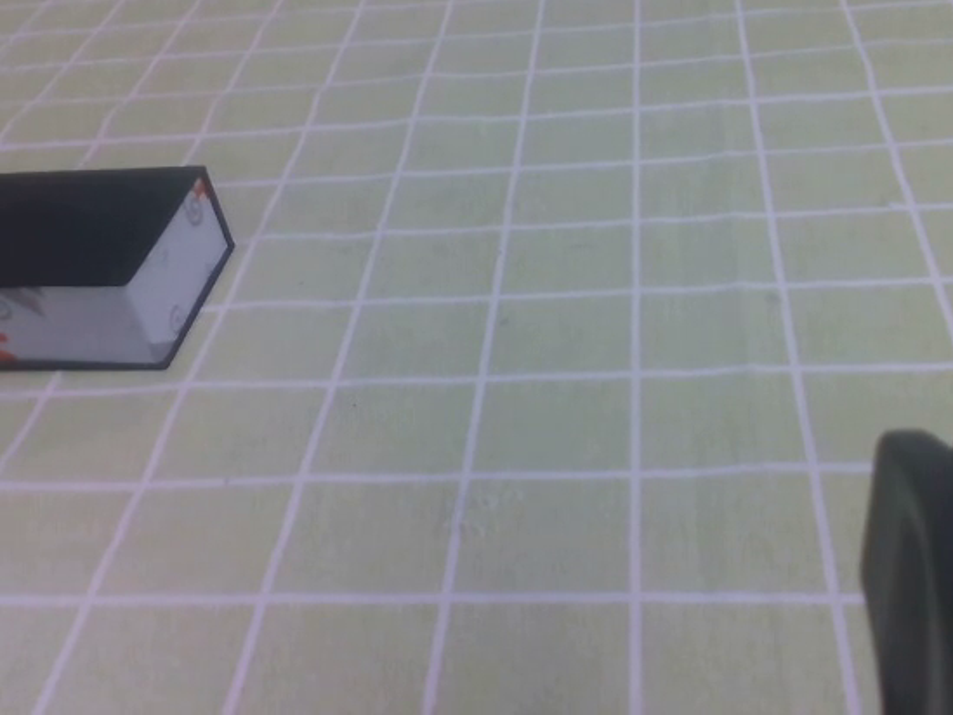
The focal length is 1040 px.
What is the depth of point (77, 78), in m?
0.507
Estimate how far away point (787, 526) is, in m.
0.273
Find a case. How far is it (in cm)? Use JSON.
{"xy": [108, 266], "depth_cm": 32.6}
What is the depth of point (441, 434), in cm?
30.9
